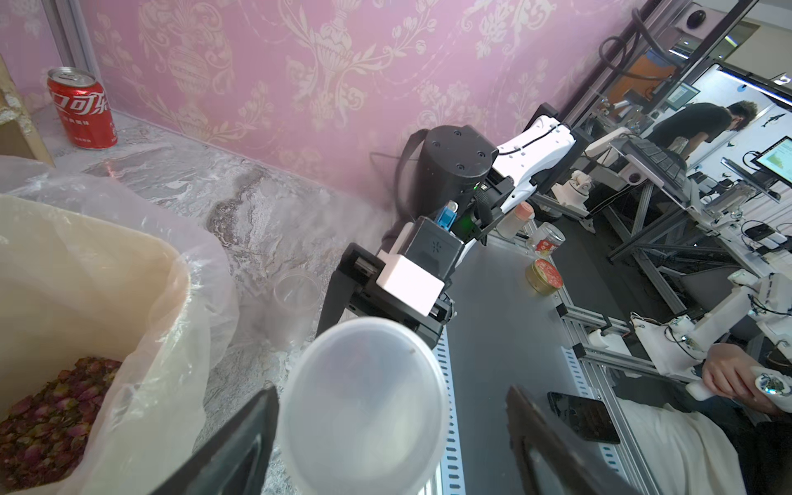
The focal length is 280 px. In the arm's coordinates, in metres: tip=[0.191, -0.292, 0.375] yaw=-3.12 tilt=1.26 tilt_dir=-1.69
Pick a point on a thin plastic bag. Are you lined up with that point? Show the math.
Thin plastic bag: pixel (116, 282)
Going straight down, the gripper lands at: (278, 493)
Error right in the picture ≈ -0.168 m
Error up in the picture ≈ 0.099 m
Picture right, in the arm's axes = (cos(yaw), sin(yaw)) = (cos(-3.12), sin(-3.12)) = (-1.000, -0.022)
Picture up, in the arm's axes = (-sin(yaw), cos(yaw)) = (0.022, -1.000)
Move = error right × picture right + error up × picture up = -0.168 × (-1.000, -0.022) + 0.099 × (0.022, -1.000) = (0.170, -0.095) m
New position = tip + move = (0.191, -0.292) + (0.170, -0.095) = (0.361, -0.387) m
Distance to move = √(0.170² + (-0.095)²) = 0.195 m
Lined up (within 0.02 m)? 0.195 ≥ 0.02, so no
